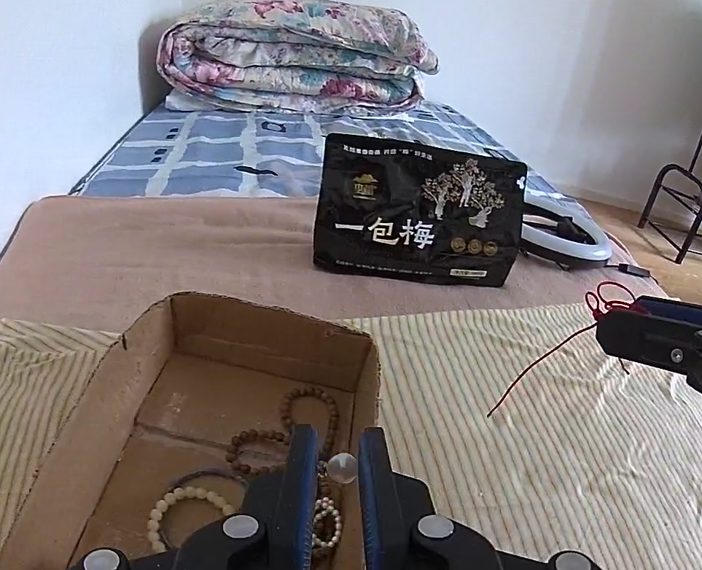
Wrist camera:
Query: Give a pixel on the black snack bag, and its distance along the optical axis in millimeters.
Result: <416, 223>, 493 mm
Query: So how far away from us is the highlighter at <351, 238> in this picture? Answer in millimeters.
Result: no highlighter visible
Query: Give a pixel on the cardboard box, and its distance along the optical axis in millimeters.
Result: <69, 441>, 210 mm
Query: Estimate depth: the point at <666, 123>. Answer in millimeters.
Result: 1796
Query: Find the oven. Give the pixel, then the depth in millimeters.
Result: no oven in view
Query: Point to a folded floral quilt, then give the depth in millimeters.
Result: <291, 55>, 1061 mm
